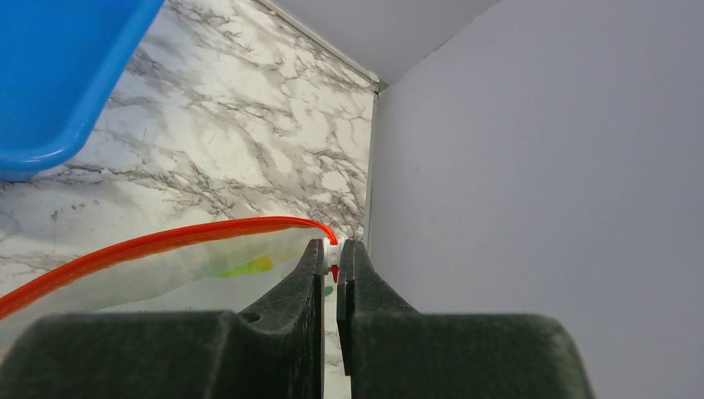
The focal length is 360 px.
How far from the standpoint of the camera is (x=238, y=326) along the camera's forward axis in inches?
1.41

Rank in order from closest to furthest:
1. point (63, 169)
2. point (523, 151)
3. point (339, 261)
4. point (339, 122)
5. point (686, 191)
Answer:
1. point (339, 261)
2. point (686, 191)
3. point (63, 169)
4. point (523, 151)
5. point (339, 122)

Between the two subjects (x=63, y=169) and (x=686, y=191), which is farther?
(x=63, y=169)

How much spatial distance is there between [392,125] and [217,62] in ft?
1.190

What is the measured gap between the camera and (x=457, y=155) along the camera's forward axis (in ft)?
1.914

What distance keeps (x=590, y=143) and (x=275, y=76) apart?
0.470 metres

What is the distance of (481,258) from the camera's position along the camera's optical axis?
482mm

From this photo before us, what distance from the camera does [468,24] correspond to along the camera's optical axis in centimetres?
67.3

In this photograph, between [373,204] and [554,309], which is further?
[373,204]

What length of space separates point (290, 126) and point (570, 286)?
0.448 meters

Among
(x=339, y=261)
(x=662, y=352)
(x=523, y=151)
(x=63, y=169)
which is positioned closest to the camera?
(x=339, y=261)

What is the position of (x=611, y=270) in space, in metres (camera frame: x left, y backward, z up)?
(-0.259, -0.359, -0.069)

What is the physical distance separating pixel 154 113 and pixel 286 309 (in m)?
0.462

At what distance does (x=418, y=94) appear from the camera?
726mm

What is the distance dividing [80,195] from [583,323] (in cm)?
53.6

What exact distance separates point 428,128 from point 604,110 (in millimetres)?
291

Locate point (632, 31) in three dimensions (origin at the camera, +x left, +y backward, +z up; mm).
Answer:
(-333, -427, 205)

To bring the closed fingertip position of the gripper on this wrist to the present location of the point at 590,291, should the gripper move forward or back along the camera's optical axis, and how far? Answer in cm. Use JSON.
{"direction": "forward", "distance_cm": 21.8}

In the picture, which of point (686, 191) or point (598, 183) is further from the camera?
point (598, 183)

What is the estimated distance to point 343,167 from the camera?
0.638 meters

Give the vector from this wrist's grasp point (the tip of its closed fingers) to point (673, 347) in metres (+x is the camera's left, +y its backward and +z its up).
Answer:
(-0.280, -0.155, -0.106)

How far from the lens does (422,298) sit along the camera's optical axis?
0.534 m

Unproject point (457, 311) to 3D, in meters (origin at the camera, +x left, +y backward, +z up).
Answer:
(-0.137, -0.480, -0.146)

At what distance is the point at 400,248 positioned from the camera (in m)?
0.606

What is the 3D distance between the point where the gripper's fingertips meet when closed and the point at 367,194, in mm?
526

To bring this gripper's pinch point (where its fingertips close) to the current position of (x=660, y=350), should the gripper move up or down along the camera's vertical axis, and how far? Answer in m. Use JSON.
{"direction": "down", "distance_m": 0.111}

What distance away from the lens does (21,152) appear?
25.4 cm
